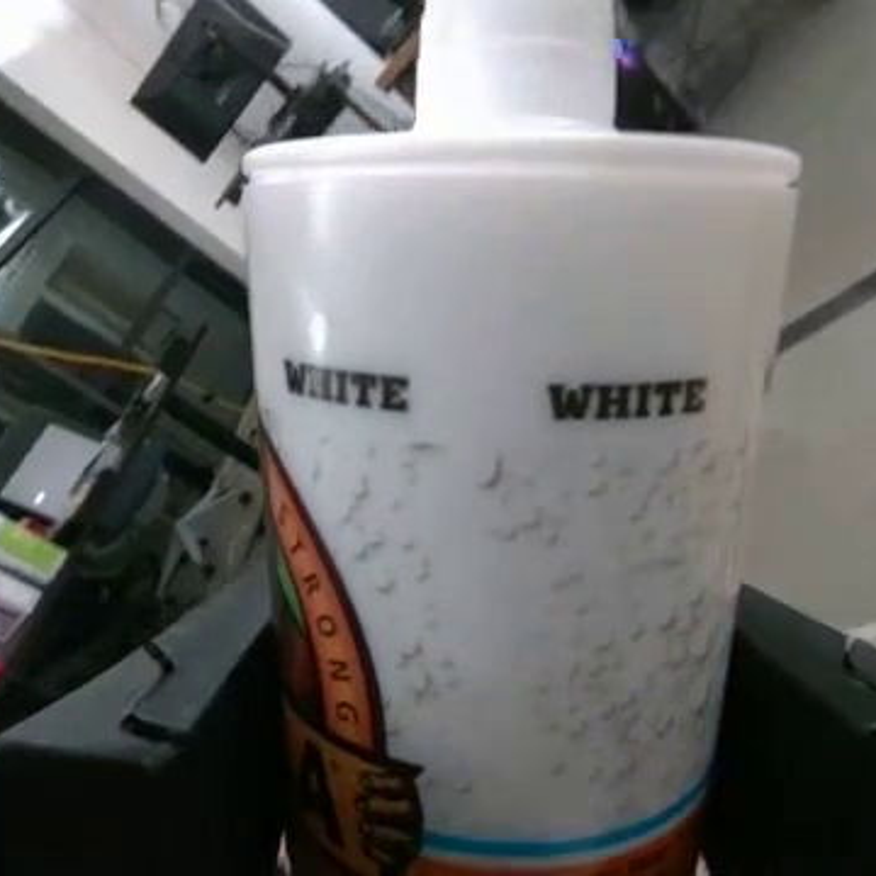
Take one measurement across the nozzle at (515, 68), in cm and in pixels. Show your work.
Actual size ≈ 1.8 cm
Edge pixels: (417, 68), (614, 68)
Size in the image = 614 − 417 = 197 px
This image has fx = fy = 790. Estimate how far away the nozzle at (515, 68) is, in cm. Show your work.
Distance = focal length × actual size / size in the image = 790 × 1.8 / 197 = 7.2 cm
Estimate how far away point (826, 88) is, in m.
2.007
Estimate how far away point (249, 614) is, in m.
0.081
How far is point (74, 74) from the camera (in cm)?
375.1
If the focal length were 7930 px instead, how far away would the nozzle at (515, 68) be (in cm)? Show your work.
Distance = focal length × actual size / size in the image = 7930 × 1.8 / 197 = 72.5 cm
